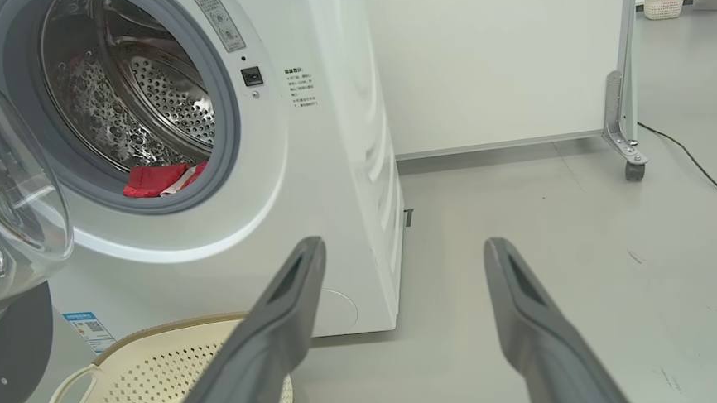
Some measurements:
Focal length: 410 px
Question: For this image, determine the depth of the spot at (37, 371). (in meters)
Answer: Roughly 0.407 m.

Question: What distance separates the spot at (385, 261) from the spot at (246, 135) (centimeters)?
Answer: approx 26.6 cm

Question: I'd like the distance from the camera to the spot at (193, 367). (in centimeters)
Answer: The camera is 61.9 cm from the spot at (193, 367).

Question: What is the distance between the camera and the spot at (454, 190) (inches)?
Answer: I'd estimate 40.0 in.

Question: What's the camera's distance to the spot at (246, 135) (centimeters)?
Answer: Approximately 50.3 cm.

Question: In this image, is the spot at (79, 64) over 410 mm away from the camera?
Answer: Yes

